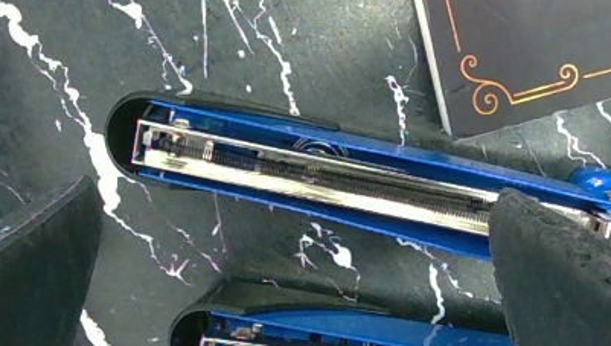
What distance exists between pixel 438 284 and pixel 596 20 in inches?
3.65

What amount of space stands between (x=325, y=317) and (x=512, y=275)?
83mm

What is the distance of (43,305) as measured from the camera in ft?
0.394

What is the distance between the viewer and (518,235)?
132 millimetres

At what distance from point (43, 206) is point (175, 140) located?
0.221ft

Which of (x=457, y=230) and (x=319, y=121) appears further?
(x=319, y=121)

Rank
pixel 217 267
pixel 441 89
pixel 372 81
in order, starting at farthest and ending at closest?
pixel 217 267
pixel 372 81
pixel 441 89

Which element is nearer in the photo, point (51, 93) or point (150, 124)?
point (150, 124)

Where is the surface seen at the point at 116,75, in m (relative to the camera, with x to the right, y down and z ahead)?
(-0.063, -0.032, 0.216)

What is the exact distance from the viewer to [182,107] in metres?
0.191

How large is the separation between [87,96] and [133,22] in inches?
1.18

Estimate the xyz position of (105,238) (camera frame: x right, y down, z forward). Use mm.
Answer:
(-69, 22, 229)

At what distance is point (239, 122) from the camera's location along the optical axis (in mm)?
188

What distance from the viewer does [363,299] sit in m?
0.219

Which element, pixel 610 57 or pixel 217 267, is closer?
pixel 610 57

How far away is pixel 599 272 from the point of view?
0.097 metres

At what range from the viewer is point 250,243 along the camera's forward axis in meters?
0.221

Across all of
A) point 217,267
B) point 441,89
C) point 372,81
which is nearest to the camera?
point 441,89

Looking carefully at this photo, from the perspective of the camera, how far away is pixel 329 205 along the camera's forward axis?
189 mm

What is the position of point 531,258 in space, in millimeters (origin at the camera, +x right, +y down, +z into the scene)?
(42, 16, 124)

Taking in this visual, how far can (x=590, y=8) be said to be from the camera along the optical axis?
17.7 cm

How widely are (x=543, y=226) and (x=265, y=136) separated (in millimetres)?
92

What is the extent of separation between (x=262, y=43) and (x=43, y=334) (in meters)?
0.116
